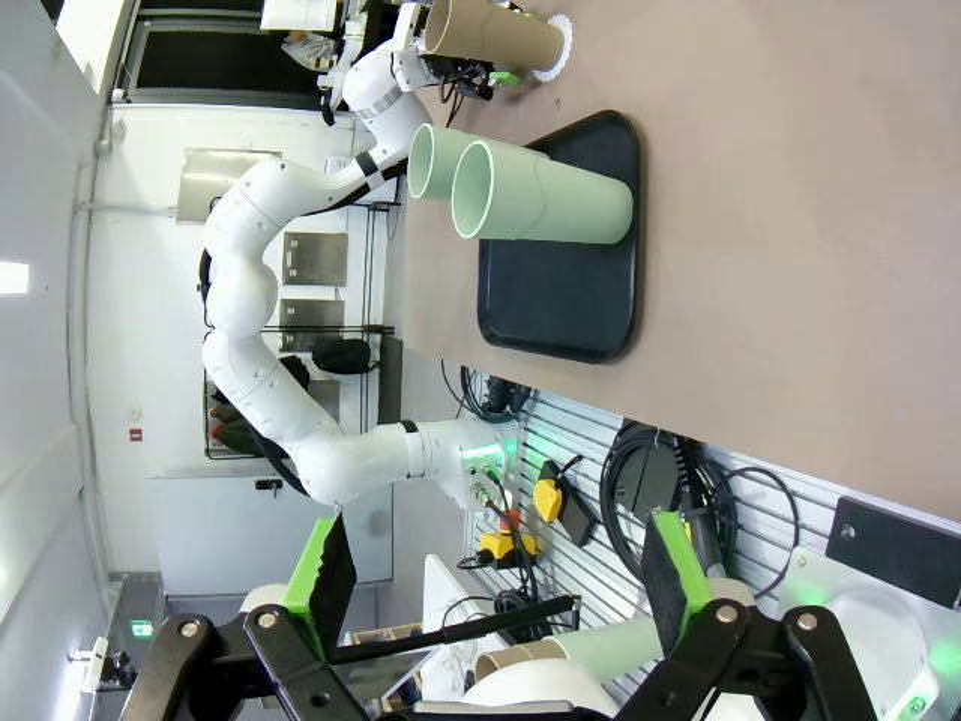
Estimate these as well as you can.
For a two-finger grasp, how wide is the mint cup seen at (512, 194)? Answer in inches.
About 2.9 inches, judging by the image.

